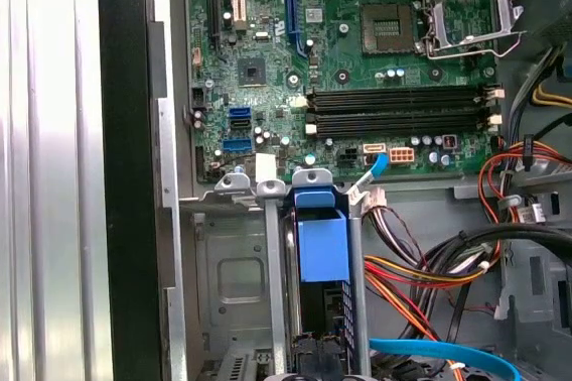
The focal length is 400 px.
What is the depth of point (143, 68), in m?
0.157
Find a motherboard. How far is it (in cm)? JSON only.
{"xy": [314, 73], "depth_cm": 31.7}
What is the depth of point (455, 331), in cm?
30.9
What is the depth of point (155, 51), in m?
0.161
